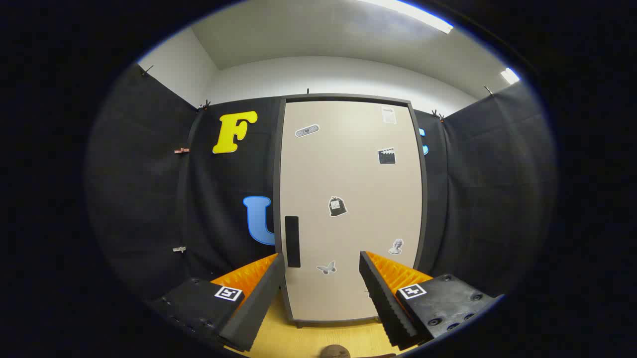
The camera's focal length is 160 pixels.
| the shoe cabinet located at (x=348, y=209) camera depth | 0.363 meters |
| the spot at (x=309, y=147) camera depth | 0.382 meters |
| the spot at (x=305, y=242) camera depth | 0.361 meters |
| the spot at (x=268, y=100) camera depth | 0.906 meters |
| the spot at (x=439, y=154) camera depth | 0.905 meters |
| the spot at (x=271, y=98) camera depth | 0.909 meters |
